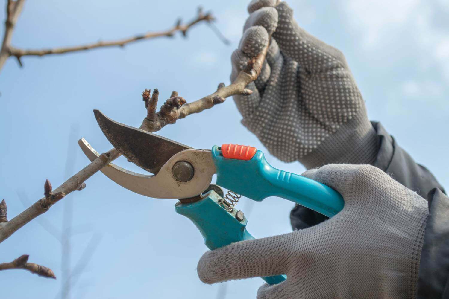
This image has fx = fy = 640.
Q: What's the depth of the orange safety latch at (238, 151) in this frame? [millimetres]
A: The camera is 397 mm from the orange safety latch at (238, 151).
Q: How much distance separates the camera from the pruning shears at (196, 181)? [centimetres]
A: The pruning shears at (196, 181) sits about 41.0 cm away.
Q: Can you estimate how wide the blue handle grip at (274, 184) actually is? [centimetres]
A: That'd be about 2.1 cm.
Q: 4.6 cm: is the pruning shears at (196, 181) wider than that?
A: Yes.
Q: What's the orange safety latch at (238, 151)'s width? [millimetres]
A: Maybe 9 mm.
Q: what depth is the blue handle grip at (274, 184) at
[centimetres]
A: Maybe 39.8 cm.
